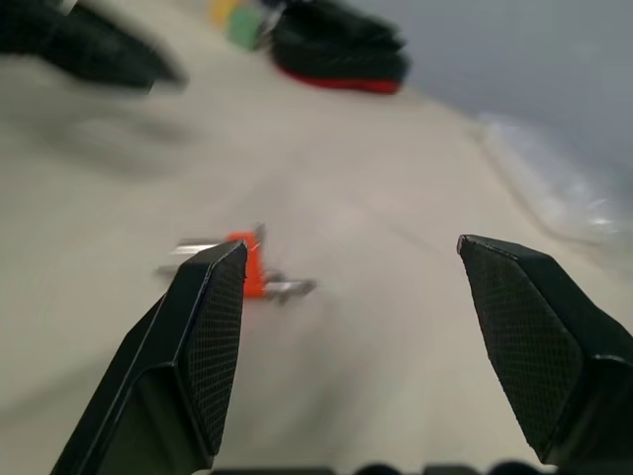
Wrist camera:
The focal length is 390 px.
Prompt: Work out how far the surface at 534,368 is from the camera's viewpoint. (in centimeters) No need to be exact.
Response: About 7 cm

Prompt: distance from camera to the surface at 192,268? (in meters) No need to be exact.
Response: About 0.08 m

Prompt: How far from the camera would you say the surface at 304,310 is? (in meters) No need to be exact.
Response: About 0.22 m

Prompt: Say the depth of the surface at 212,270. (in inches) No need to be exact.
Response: About 3 in

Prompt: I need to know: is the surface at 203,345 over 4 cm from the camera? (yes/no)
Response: Yes

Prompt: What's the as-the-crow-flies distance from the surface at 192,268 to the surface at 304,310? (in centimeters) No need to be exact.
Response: About 15 cm

